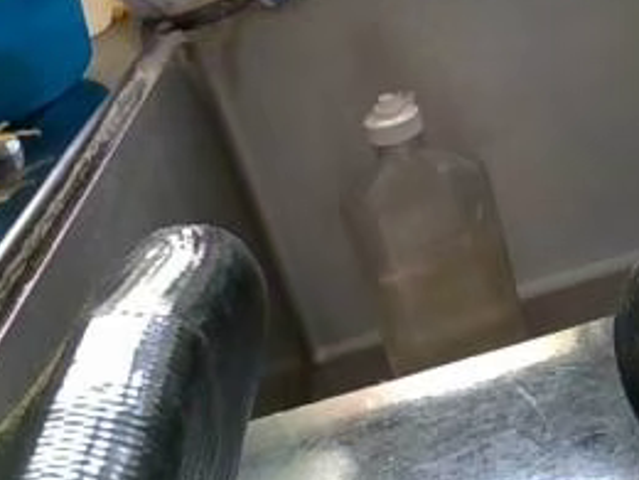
does the surface at x=170, y=6 sit closer to the lens than the surface at x=278, y=432 does Answer: no
does the surface at x=153, y=464 sit closer to the lens than the surface at x=266, y=48 does Answer: yes
does the surface at x=446, y=424 sit closer to the lens than the surface at x=522, y=62 does Answer: yes
Determine whether the surface at x=200, y=158 is positioned at a distance of less than 70 cm from the camera. Answer: yes
Distance, the surface at x=446, y=424 to the surface at x=522, y=62 in cm? Leave out the unit. Answer: 47.1
need distance the surface at x=266, y=48 to the surface at x=200, y=158
Use cm. Leave out the unit. Answer: 9.8
